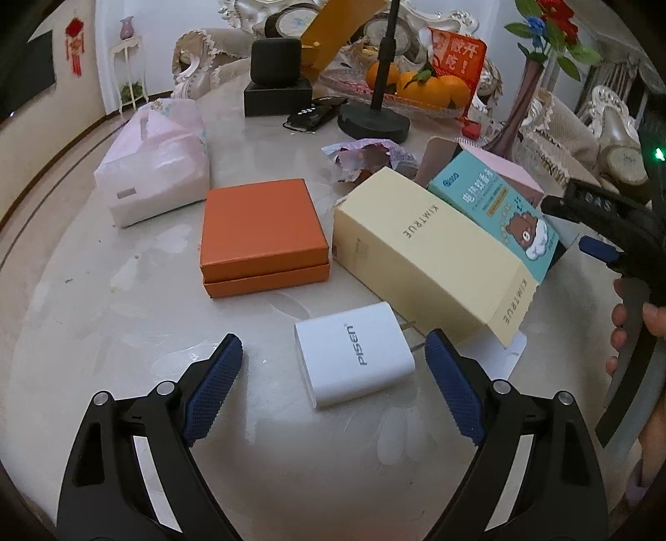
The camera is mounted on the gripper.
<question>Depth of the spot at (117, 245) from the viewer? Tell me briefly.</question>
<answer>Along the camera's viewing axis, the spot at (117, 245) is 6 inches out.</answer>
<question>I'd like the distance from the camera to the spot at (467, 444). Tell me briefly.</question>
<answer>Measured from the camera, the spot at (467, 444) is 4 inches away.</answer>
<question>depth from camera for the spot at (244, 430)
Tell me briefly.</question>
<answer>The spot at (244, 430) lies at roughly 4 inches from the camera.</answer>
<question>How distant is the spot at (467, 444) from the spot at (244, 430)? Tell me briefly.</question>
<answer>Measured in 3D, the distance from the spot at (244, 430) to the spot at (467, 444) is 4 inches.</answer>
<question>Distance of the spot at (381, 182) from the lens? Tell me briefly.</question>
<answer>The spot at (381, 182) sits 5 inches from the camera.</answer>
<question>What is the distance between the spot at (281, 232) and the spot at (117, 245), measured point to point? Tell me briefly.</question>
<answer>The spot at (281, 232) and the spot at (117, 245) sit about 6 inches from each other.</answer>
